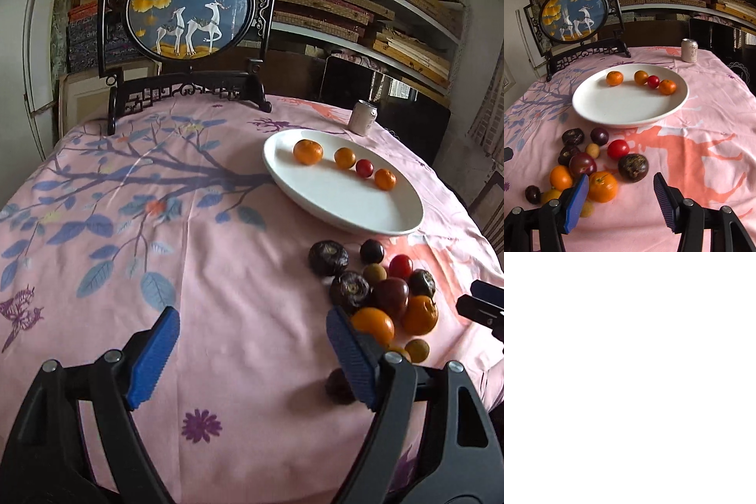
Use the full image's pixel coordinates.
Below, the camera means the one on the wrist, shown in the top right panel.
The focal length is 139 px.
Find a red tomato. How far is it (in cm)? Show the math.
Pixel: (617, 149)
Endpoints: (607, 155), (627, 143)
Size in the image = sqrt((627 - 607)**2 + (155 - 143)**2) = 23 px
Real size ~ 3.3 cm
Distance from the camera = focal length * real size / size in the image = 139 * 3.3 / 23 = 19.9 cm
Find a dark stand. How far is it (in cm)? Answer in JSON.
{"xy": [587, 50], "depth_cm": 52.5}
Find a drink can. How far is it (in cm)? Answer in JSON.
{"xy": [689, 50], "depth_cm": 37.9}
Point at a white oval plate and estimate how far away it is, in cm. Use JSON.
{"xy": [624, 111], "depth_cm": 27.1}
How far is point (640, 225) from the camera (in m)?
0.14
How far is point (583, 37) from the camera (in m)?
0.47
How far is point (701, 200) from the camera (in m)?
0.14
